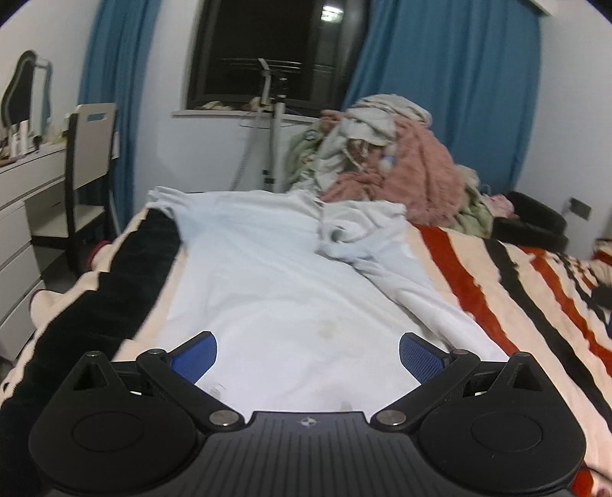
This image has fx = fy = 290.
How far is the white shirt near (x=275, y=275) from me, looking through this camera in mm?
395 mm
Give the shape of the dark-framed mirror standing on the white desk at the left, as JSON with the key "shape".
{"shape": "oval"}
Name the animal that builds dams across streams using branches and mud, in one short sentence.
The beaver builds dams from branches and mud.
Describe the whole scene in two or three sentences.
A white garment is spread out on a bed with a striped cover, with its right side folded and bunched, and a heap of crumpled fabrics lies behind it. A black two-part gripper with blue pads reaches in from the bottom of the view. The room has white walls, a dark window and a white desk with a chair on the left.
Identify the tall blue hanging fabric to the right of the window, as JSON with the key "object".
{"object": "curtain"}
